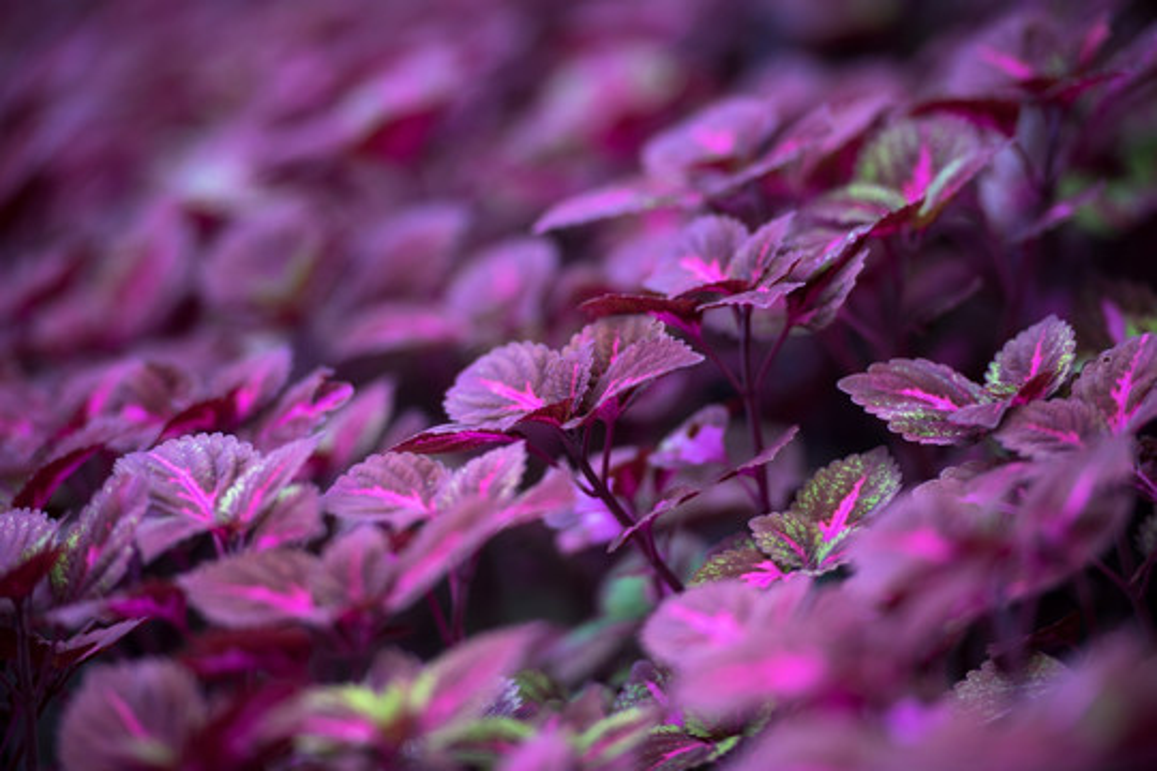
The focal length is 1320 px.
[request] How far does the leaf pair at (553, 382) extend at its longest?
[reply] I'd say 3.8 in.
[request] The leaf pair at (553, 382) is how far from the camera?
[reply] Around 16.8 in.
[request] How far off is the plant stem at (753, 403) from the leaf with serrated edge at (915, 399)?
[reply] My estimate is 2.4 in.
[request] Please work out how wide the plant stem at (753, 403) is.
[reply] About 0.2 in.
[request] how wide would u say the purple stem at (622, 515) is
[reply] About 0.2 in across.
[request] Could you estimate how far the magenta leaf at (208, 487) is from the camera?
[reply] It's roughly 16.7 in from the lens.
